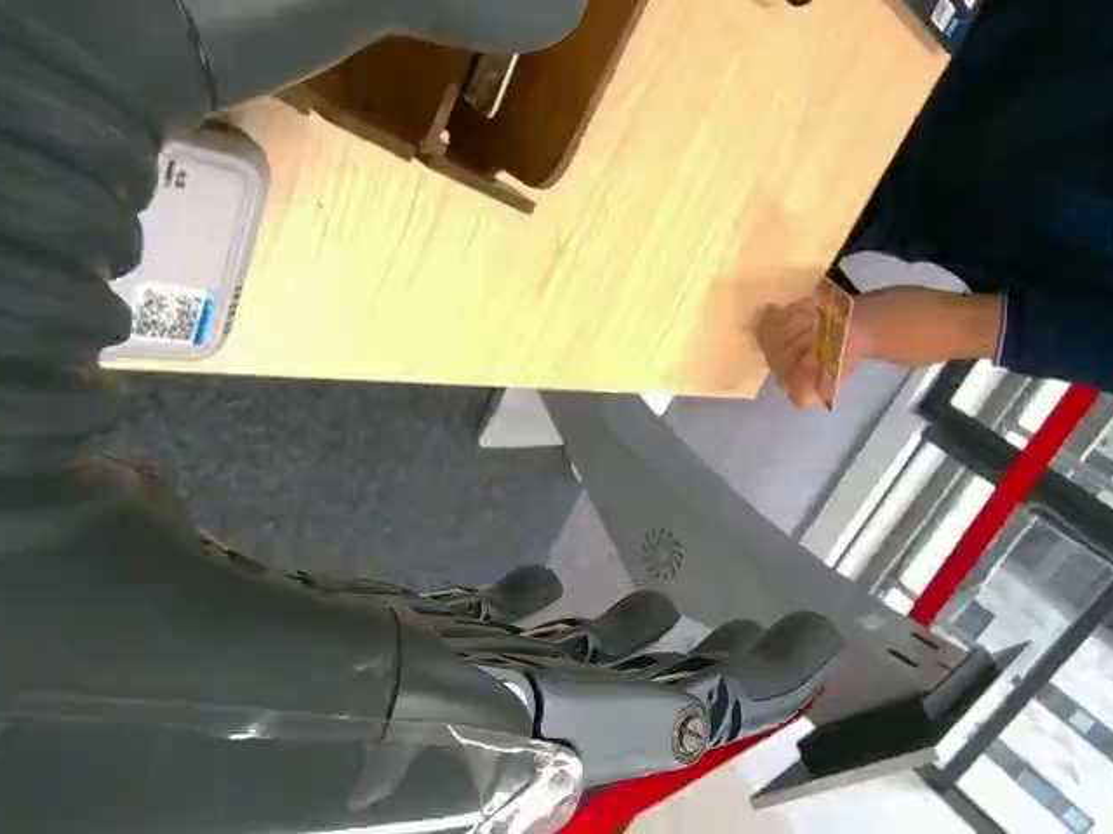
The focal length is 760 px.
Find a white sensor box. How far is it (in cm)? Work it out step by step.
Pixel: (183, 244)
Edge pixels: (156, 359), (221, 130)
Span in the image = sqrt((221 - 156)**2 + (359 - 130)**2) = 238 px
Physical span ~ 8.4 cm
Depth = focal length * physical span / span in the image = 760 * 8.4 / 238 = 26.8 cm
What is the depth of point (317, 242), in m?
0.315
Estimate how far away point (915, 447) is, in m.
3.606
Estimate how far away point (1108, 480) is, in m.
3.461
